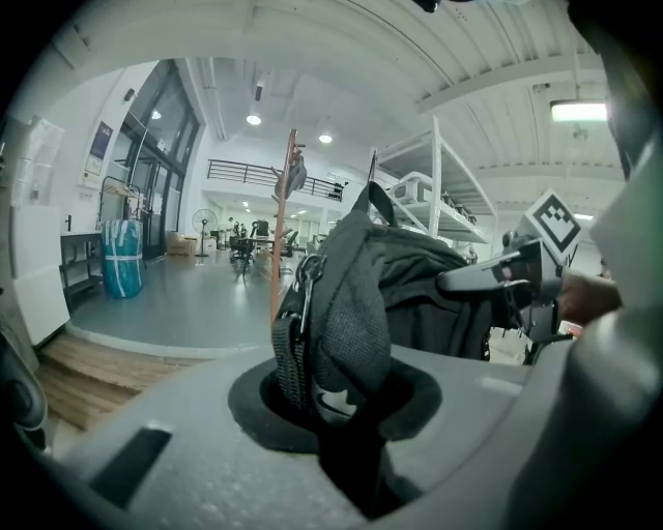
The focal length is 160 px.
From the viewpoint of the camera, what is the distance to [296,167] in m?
0.72

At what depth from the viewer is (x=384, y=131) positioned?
4307mm

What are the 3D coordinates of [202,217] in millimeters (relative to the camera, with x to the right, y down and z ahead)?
(-3812, -1323, 3766)

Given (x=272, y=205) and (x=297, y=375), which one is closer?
(x=297, y=375)

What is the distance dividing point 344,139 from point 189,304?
6.68 metres

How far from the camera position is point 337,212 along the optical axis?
655.4cm

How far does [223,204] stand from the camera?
5587 millimetres

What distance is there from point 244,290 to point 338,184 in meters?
6.11

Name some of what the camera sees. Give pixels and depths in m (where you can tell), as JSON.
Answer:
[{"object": "coat rack", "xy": [277, 265], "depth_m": 0.771}, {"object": "mesh-padded shoulder strap", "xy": [348, 325]}]

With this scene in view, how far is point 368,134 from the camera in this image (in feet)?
15.05

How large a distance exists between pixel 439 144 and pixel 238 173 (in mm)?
6551

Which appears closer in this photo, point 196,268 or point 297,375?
point 297,375

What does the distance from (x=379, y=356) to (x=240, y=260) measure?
4.76 metres

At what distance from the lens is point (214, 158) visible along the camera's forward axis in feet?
14.41

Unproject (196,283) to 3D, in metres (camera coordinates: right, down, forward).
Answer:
(-2.118, 0.324, 1.995)

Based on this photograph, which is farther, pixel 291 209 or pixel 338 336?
pixel 291 209

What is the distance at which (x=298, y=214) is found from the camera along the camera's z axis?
6337 mm

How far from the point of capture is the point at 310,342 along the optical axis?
7.1 cm
